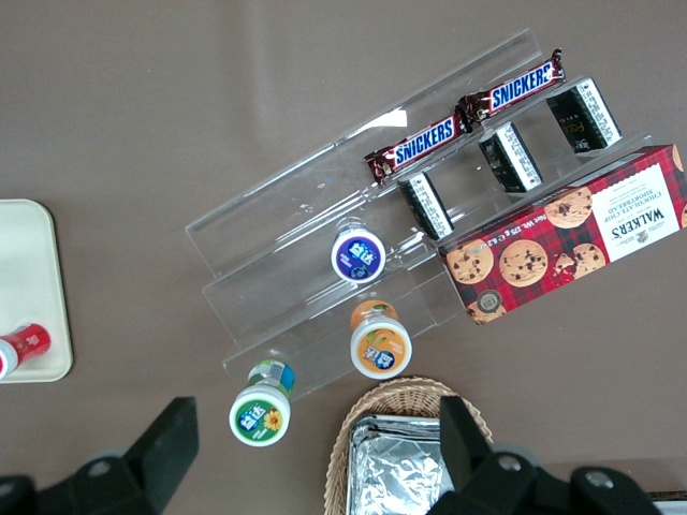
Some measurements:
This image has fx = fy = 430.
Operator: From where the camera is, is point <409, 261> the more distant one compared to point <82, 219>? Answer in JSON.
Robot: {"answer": false}
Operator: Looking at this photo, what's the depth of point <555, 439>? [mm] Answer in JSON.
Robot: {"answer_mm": 625}
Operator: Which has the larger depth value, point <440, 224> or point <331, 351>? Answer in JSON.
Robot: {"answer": "point <331, 351>"}
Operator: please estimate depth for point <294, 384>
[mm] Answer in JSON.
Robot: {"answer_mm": 492}
